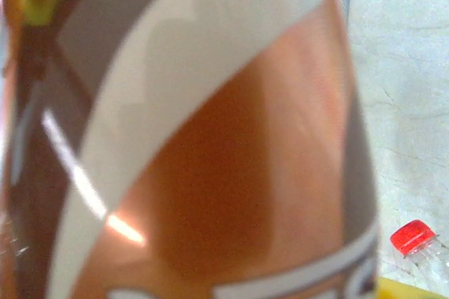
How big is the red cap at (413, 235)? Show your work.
True size ≈ 3.0 cm
Edge pixels: (397, 250), (426, 224)
Size in pixels = √((426 − 397)² + (250 − 224)²) = 39 px
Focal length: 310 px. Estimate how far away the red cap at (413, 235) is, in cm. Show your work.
Depth = focal length × true size / size in pixels = 310 × 3.0 / 39 = 23.8 cm
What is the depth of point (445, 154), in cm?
30.2
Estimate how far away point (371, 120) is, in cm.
35.0
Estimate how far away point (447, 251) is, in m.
0.265
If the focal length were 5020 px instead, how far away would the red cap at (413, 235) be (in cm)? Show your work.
Depth = focal length × true size / size in pixels = 5020 × 3.0 / 39 = 386.2 cm
